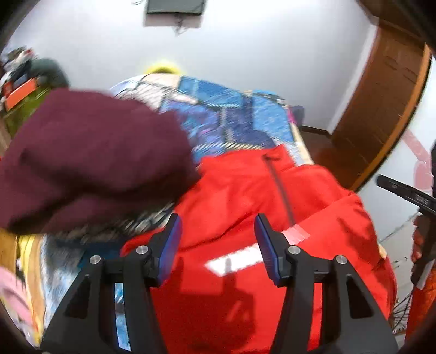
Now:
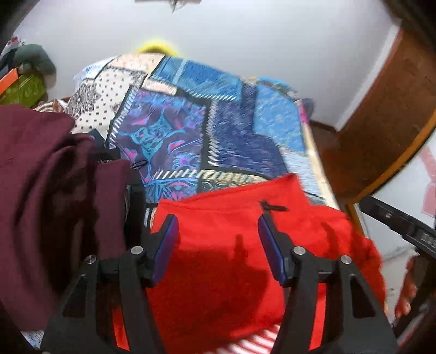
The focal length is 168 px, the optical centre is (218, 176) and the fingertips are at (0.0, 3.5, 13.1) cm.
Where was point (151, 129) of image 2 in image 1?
[183, 126]
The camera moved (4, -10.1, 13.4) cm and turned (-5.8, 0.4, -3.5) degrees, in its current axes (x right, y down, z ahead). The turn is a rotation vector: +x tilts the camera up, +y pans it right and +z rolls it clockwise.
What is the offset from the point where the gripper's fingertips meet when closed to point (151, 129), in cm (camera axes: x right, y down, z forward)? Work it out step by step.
In image 1: (183, 126)
Lens distortion: too large to triangulate
Depth by eye ≈ 27.9 cm
Right of the camera ≈ -12.2 cm
Down from the camera ≈ -8.7 cm
Offset = (right, down, depth) − fingertips = (-12.2, -8.7, 27.9) − (0.0, 3.5, 13.1) = (-12.2, -12.2, 14.8) cm
Between the fingers? no
